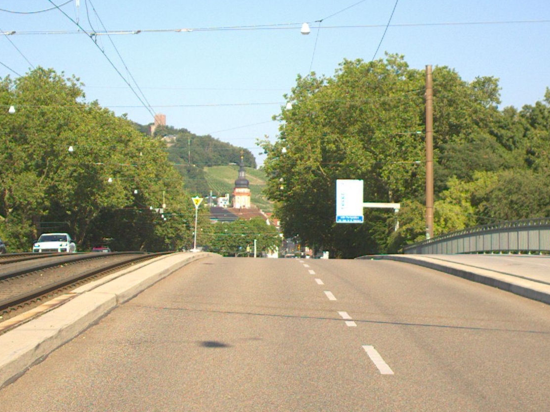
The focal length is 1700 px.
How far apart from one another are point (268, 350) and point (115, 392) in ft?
13.2

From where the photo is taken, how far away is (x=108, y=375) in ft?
48.5

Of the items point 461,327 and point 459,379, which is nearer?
point 459,379

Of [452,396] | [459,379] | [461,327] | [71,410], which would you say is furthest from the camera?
[461,327]

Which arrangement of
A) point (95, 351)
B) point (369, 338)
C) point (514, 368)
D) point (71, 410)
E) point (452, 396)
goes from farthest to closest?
point (369, 338) > point (95, 351) > point (514, 368) > point (452, 396) > point (71, 410)

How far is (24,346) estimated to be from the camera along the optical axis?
15.7 meters

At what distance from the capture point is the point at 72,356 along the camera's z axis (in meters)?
16.2

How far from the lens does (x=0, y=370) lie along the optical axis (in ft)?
44.3

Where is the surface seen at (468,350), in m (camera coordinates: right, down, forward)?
(1.99, 1.47, 17.47)

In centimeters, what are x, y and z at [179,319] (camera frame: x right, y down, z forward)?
(-122, 143, 2164)

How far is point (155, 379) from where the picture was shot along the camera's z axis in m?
14.4

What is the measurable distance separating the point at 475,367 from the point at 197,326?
5229 mm

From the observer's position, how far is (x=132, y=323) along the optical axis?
67.8ft

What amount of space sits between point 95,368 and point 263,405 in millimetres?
3014

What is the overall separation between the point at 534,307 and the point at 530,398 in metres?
11.9

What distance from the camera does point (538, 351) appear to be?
17295mm

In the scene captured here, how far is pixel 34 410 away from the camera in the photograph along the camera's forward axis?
40.2 ft

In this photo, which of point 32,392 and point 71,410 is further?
point 32,392

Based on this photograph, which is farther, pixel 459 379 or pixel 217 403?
pixel 459 379

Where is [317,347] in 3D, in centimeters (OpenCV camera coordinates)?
(44, 146, 1753)

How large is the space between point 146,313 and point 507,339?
5682 millimetres

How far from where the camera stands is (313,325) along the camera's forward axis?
2065cm

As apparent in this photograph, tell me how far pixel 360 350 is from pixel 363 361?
1.21 metres
